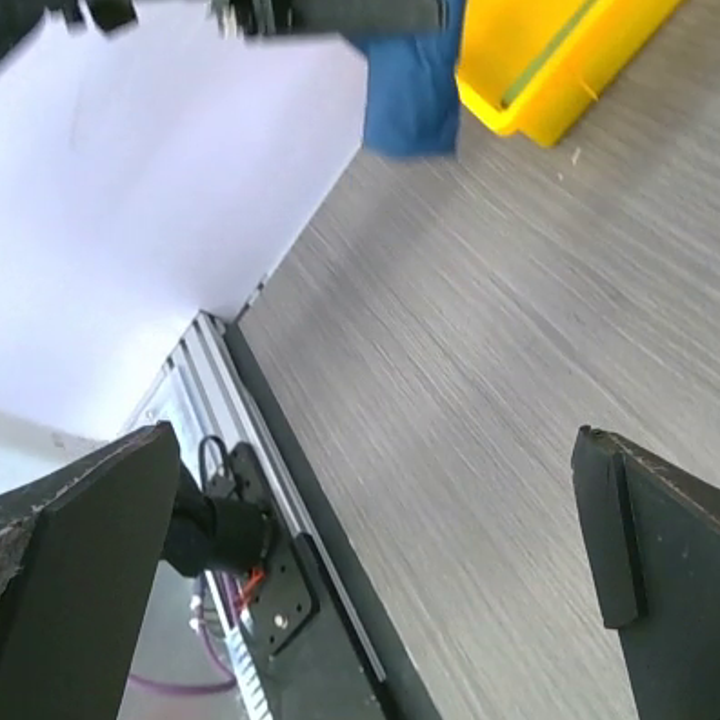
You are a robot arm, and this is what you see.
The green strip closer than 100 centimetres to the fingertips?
yes
